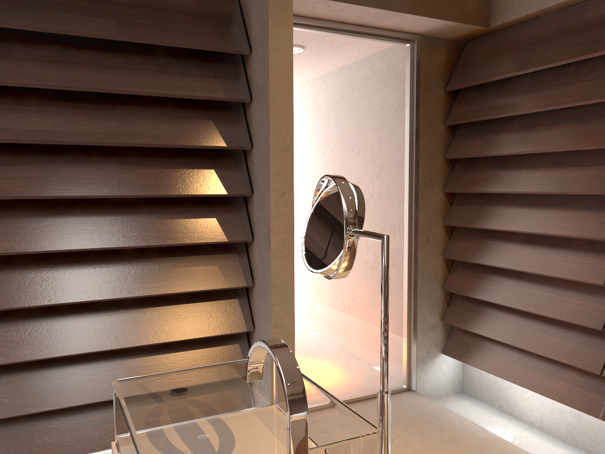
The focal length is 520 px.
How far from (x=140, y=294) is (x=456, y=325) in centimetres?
179

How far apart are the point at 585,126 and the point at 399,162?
0.94 meters

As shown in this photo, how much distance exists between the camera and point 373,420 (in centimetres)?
264

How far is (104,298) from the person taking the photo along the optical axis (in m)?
1.92

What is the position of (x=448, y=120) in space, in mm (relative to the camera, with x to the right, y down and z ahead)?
(821, -598, 2953)

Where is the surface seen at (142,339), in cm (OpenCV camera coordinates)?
(-61, 43, 200)

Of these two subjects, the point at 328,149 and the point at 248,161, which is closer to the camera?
the point at 248,161

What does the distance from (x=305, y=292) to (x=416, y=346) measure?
0.79 metres

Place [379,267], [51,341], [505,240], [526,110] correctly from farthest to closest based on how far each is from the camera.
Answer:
1. [379,267]
2. [505,240]
3. [526,110]
4. [51,341]

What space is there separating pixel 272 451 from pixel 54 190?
1313 millimetres

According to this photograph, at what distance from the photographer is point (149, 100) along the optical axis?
2.04 metres

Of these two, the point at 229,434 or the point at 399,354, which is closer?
the point at 229,434

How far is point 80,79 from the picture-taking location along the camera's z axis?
1848 mm

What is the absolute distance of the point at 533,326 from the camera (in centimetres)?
255

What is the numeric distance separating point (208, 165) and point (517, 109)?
1.50 m

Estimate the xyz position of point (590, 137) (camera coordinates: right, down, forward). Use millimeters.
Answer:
(1212, -377, 2206)

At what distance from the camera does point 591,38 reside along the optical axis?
7.25 feet

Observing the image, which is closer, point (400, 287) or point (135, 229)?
point (135, 229)

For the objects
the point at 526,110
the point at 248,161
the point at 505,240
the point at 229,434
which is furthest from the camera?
the point at 505,240

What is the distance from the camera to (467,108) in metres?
2.86

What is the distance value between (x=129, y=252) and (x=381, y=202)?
55.0 inches

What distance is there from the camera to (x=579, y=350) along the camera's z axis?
7.57 ft

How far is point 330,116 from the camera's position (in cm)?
269
